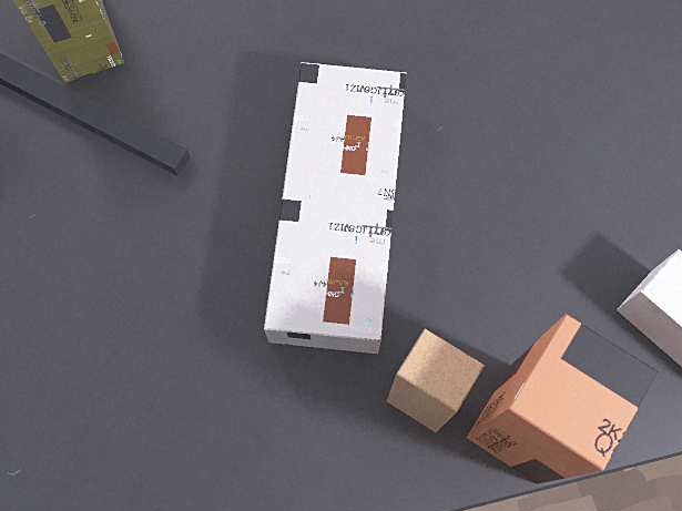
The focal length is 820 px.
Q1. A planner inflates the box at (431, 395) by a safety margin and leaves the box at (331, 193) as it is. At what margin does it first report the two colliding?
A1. 2.0cm

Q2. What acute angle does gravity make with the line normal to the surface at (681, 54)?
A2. 0 degrees

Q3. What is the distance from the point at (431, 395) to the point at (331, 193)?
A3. 15.3cm

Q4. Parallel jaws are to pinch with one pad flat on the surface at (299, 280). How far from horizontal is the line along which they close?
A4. 90 degrees

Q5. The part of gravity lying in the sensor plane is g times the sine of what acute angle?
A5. 18 degrees

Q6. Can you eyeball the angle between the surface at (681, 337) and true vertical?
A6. 0 degrees

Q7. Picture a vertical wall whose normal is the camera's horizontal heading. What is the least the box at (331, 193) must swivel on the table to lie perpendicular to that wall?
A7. 6 degrees

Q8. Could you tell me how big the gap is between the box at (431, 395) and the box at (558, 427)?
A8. 1.7cm

